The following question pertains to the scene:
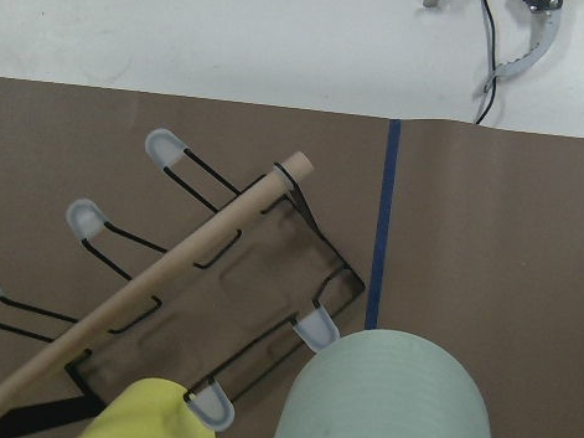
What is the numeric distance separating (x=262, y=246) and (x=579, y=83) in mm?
375

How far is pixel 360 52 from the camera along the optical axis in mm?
619

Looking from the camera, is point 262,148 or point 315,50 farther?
point 315,50

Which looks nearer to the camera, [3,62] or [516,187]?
[516,187]

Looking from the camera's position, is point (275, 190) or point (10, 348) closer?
point (275, 190)

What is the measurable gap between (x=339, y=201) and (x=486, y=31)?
276 millimetres

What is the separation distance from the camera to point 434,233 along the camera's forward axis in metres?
0.473

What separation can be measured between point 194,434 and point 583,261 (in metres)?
0.329

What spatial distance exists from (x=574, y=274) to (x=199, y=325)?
0.310m

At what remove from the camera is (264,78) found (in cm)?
62.5

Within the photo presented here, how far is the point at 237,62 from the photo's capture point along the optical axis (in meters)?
0.632

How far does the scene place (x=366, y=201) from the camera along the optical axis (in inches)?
19.11

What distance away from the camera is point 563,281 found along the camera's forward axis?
454mm

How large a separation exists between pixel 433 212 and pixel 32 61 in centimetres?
47.0

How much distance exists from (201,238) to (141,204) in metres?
0.217

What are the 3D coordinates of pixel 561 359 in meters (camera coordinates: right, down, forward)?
(0.214, 0.111, 0.441)

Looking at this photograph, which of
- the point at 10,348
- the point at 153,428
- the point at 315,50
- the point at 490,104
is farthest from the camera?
the point at 315,50

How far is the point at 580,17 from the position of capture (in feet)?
1.964

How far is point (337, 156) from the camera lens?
0.496 metres

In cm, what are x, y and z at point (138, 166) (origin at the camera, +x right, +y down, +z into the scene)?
(-13.3, -4.5, 51.5)

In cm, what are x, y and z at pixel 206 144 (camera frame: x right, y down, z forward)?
(-7.4, -6.4, 51.2)

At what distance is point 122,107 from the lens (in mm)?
528

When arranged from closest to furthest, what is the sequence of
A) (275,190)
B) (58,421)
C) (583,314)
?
(275,190) < (58,421) < (583,314)
